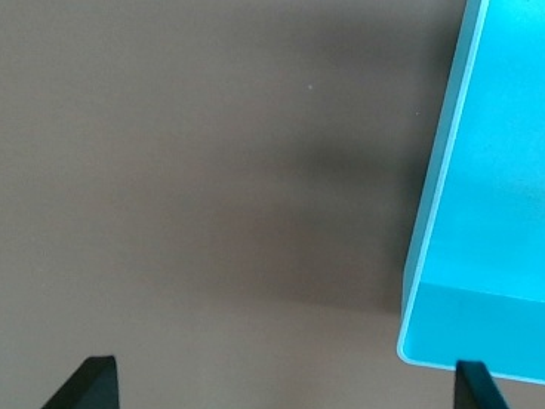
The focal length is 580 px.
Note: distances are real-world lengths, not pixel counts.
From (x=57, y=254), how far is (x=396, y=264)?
12.58 inches

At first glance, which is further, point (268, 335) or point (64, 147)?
point (268, 335)

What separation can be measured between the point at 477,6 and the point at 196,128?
0.822ft

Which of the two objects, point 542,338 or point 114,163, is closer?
point 542,338

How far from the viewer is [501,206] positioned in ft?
1.54

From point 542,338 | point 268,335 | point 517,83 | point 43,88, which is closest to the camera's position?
point 517,83

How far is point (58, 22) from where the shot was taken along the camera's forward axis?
467 millimetres

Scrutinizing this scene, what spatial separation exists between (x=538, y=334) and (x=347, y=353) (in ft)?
0.60

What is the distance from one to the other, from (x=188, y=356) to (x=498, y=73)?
15.85 inches

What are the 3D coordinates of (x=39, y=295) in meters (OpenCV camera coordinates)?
(-0.228, 0.089, 0.595)

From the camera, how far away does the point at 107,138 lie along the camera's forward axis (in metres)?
0.51

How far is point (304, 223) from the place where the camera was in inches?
20.13

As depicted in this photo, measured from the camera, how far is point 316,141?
476 millimetres

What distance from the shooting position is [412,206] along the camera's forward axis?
0.49 m

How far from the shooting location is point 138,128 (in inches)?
19.56

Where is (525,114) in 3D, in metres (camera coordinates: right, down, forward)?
(0.200, -0.071, 0.434)

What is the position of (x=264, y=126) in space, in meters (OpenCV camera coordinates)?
(-0.006, -0.065, 0.477)

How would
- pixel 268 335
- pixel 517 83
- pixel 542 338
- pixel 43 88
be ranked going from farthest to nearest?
pixel 268 335 > pixel 43 88 > pixel 542 338 > pixel 517 83

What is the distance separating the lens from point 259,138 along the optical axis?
483mm

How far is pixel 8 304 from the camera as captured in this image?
0.61 metres

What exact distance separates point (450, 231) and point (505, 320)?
8.8cm

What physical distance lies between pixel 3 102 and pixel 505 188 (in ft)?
1.42

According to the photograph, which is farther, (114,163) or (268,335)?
(268,335)
